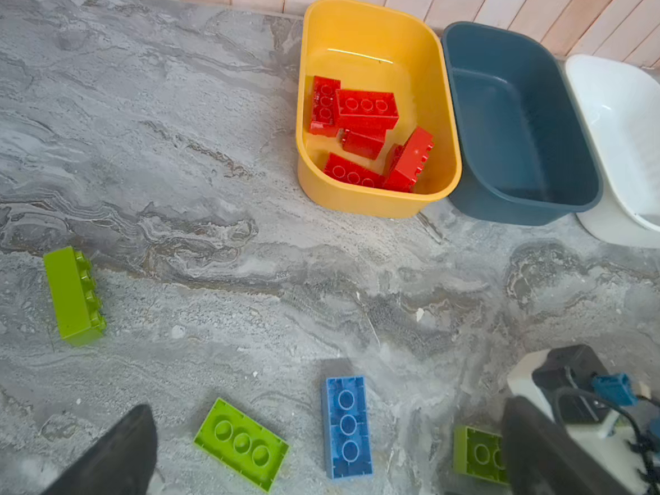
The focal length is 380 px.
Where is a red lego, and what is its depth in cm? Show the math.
Pixel: (364, 109)
Endpoints: (337, 108), (398, 113)
Size in the image = √((398 − 337)² + (113 − 108)²) = 61 px
Real size ≈ 6.4 cm
Depth = focal length × real size / size in the image = 380 × 6.4 / 61 = 39.9 cm
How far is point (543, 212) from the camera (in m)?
0.386
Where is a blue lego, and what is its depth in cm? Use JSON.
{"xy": [342, 390], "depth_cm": 30.1}
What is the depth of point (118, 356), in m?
0.291
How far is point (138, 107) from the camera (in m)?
0.390
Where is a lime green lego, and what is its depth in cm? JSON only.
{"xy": [72, 285], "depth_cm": 27.6}
